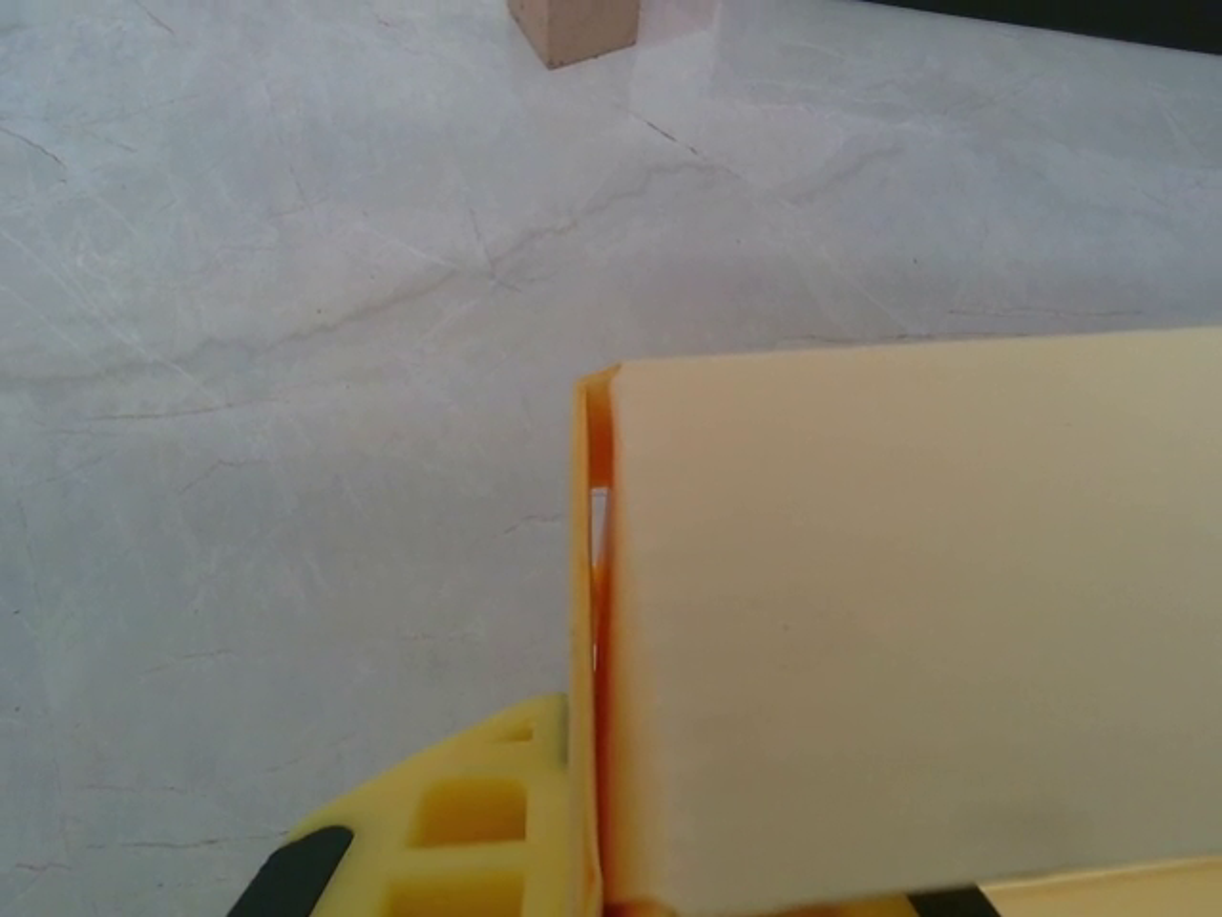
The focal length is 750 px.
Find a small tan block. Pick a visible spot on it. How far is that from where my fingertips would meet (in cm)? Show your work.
Where the fingertips would meet: at (606, 744), depth ≈ 9.3 cm
Small tan block: at (566, 29), depth ≈ 21.0 cm
Ahead = object depth − fingertip depth = 21.0 − 9.3 = 11.7 cm
Right of the fingertips ≈ -1.0 cm
Down from the fingertips ≈ -15.7 cm
Total distance = √(ahead² + right² + down²) = √(11.7² + (-1.0)² + (-15.7)²) = 19.6 cm
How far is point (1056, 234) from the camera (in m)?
0.206
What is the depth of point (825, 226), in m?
0.202
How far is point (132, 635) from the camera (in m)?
0.151
